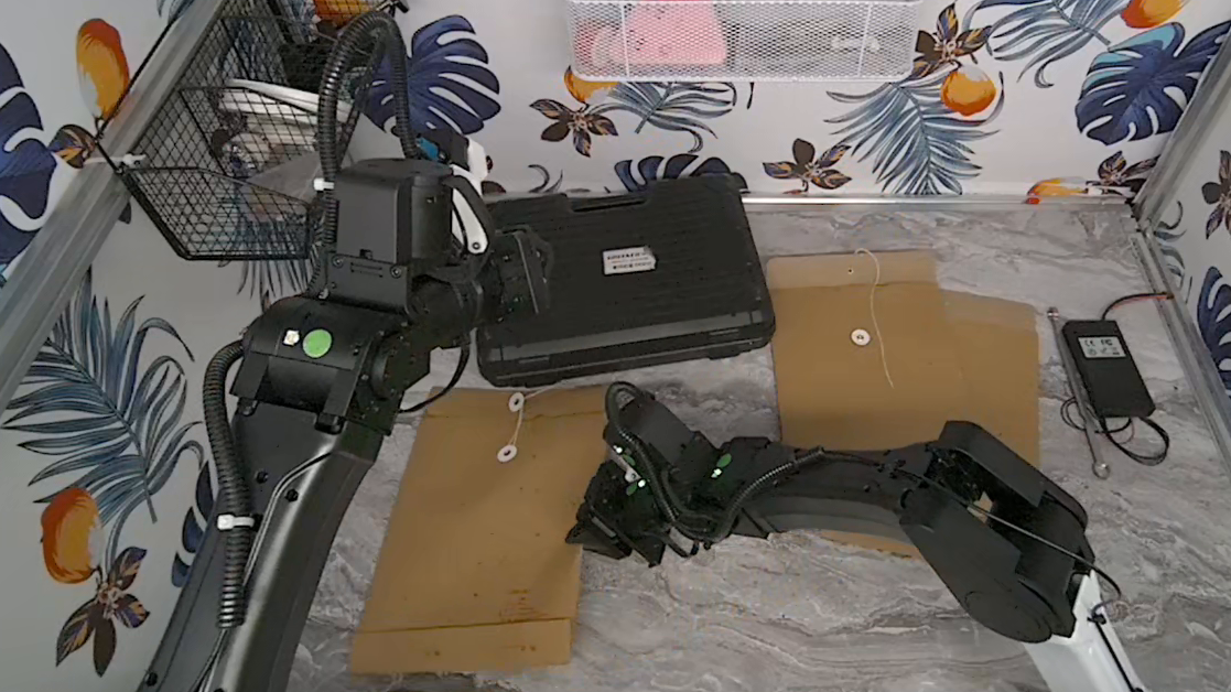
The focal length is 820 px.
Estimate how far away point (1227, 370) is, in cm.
109.5
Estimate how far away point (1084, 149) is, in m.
1.22
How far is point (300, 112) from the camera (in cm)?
81.0
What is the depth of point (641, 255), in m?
1.07
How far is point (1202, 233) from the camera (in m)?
1.15
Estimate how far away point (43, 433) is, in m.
0.67
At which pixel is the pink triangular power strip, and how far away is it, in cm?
(673, 22), 93.0 cm
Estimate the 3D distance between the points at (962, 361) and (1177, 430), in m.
0.26
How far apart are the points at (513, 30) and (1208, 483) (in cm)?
100.9
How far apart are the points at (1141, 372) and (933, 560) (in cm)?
64.1
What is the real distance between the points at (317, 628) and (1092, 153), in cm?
118.1
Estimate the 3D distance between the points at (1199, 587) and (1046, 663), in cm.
41.0
